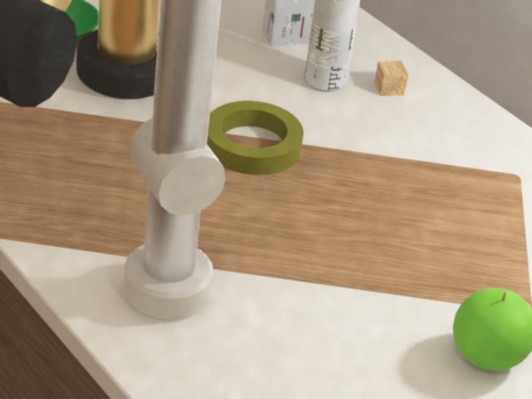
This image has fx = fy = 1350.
which one is more distant the spot at (304, 35) or the spot at (176, 78)
A: the spot at (176, 78)
B: the spot at (304, 35)
B
depth of the cube at pixel (391, 78)
A: 8.8 ft
B: 5.4 ft
C: 3.3 ft
D: 2.0 ft
B
Is the spot at (27, 57) at less than 7 ft from the camera?
A: No
B: Yes
B
What's the camera's distance to the spot at (348, 224)?
A: 4.7 ft
B: 2.4 ft
A
